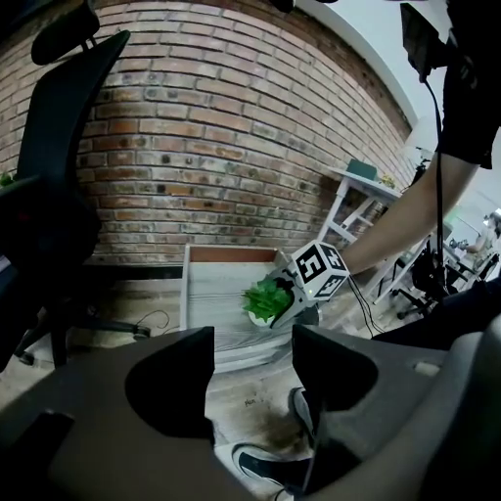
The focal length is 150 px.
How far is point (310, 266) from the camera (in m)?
0.24
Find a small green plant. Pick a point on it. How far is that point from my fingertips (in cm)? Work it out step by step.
Where the fingertips would meet: at (266, 320), depth ~ 11.0 cm
Small green plant: at (266, 299), depth ~ 29.5 cm
Ahead = object depth - fingertip depth = 29.5 - 11.0 = 18.5 cm
Right of the fingertips ~ 1.3 cm
Down from the fingertips ~ 4.4 cm
Distance = sqrt(ahead**2 + right**2 + down**2) = sqrt(18.5**2 + 1.3**2 + 4.4**2) = 19.1 cm
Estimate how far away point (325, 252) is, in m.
0.23
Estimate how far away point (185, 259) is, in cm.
37.0
